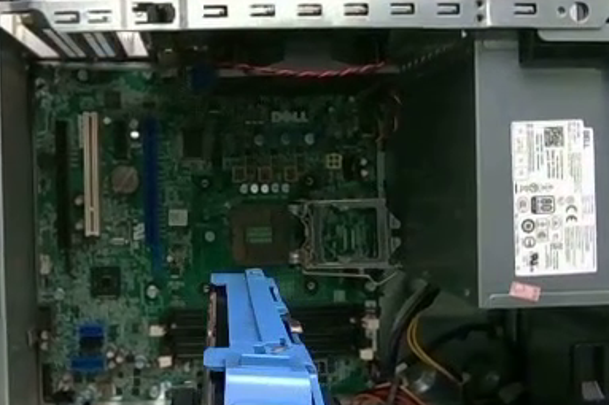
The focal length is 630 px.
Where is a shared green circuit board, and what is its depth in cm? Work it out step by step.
Position in the image: (218, 180)
Opposite edges: (39, 235), (390, 227)
Apparent size = √((390 - 39)² + (235 - 227)²) = 351 px
Actual size ≈ 24.4 cm
Distance = focal length × actual size / apparent size = 630 × 24.4 / 351 = 43.8 cm
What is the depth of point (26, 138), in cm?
41.0
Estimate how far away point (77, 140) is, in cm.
44.0
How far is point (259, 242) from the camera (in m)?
0.446
